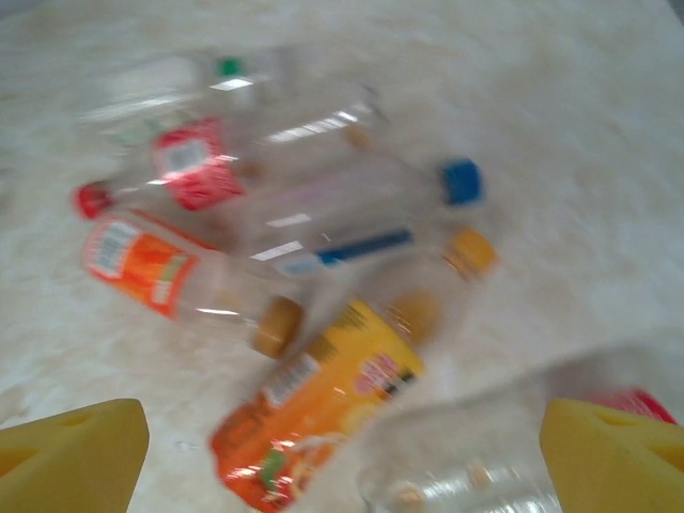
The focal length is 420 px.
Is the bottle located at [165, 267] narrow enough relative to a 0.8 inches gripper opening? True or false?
False
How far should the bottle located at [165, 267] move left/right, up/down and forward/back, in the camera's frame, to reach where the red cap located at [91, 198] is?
Left by 3.0 inches / up by 2.1 inches / forward by 1.9 inches
